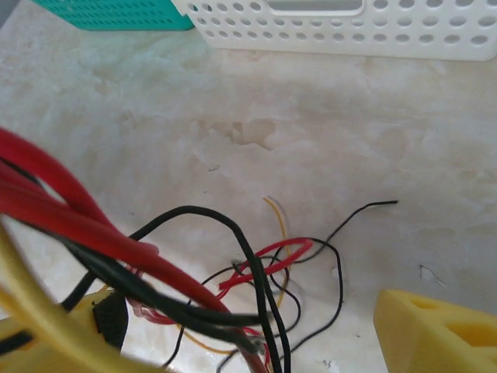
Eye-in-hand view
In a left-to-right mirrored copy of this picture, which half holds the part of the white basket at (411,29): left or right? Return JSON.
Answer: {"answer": "left"}
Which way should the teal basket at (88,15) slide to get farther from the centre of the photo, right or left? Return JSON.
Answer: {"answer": "left"}
